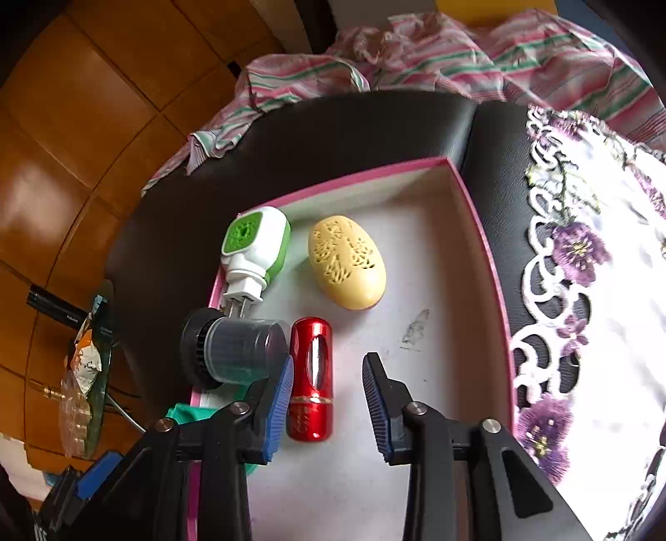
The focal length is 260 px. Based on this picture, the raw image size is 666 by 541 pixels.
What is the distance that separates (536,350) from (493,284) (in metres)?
0.053

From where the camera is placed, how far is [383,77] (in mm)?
390

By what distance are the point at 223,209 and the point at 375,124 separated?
227mm

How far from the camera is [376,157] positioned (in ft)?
0.771

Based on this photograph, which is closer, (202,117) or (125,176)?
(125,176)

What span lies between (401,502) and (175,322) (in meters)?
0.279

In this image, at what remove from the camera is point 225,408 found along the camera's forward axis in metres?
0.076

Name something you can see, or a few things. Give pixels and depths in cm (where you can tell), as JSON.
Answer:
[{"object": "red cylinder", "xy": [310, 374], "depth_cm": 13.1}, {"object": "pink-rimmed white box", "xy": [479, 232], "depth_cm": 12.1}, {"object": "yellow egg-shaped case", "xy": [347, 262], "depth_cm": 15.0}, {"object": "black-capped clear jar", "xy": [233, 346]}]

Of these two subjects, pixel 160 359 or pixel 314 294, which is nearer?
pixel 314 294

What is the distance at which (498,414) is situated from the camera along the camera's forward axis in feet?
0.301

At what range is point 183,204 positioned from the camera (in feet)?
1.308

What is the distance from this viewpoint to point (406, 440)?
0.225 ft

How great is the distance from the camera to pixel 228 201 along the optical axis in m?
0.317

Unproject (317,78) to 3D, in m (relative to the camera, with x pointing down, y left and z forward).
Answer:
(-0.459, 0.023, 0.413)

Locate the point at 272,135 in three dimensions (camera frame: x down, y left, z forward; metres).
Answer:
(-0.265, 0.095, 0.370)

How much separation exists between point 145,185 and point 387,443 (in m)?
0.948

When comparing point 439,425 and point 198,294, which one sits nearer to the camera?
point 439,425

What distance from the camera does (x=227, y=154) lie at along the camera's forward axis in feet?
1.374
